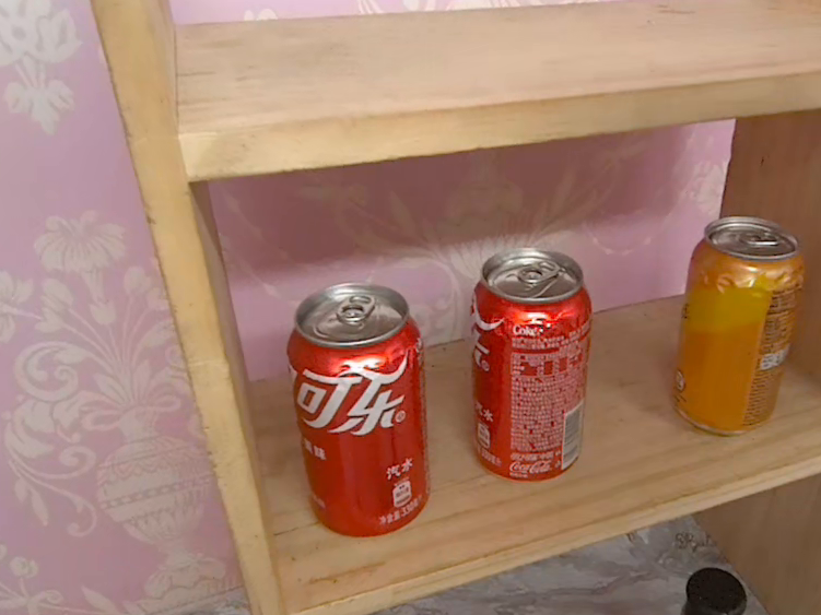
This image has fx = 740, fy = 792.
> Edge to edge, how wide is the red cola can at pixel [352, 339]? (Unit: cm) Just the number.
5.9
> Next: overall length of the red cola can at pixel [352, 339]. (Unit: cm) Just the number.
11.9
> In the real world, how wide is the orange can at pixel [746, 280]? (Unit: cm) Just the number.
6.3
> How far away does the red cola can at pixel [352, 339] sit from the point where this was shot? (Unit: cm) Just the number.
33.1
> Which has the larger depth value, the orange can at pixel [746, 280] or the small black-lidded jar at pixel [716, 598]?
small black-lidded jar
